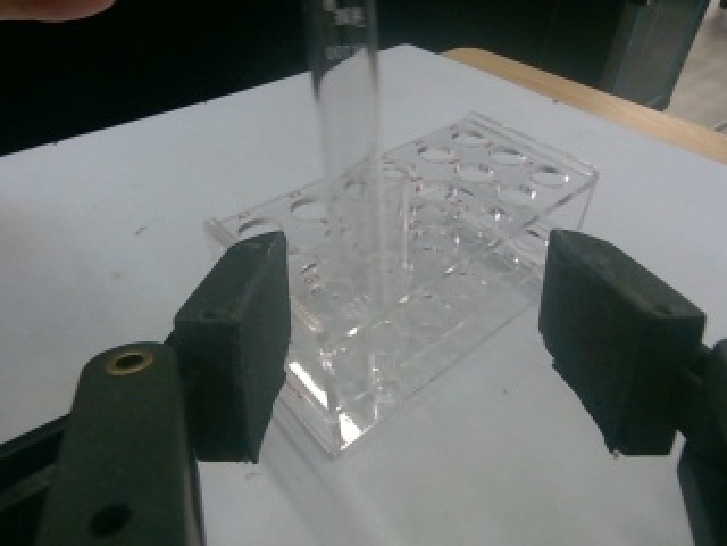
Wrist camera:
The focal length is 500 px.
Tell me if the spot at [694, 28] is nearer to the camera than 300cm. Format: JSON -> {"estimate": true}
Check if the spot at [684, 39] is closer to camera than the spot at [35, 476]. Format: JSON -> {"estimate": false}
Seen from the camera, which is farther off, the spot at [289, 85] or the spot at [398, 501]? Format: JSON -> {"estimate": "spot at [289, 85]"}
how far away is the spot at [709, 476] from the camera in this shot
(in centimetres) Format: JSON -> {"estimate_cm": 6.4}
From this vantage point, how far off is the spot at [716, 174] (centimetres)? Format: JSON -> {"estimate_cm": 35.0}
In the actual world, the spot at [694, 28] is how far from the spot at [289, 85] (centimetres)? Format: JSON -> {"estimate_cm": 183.7}
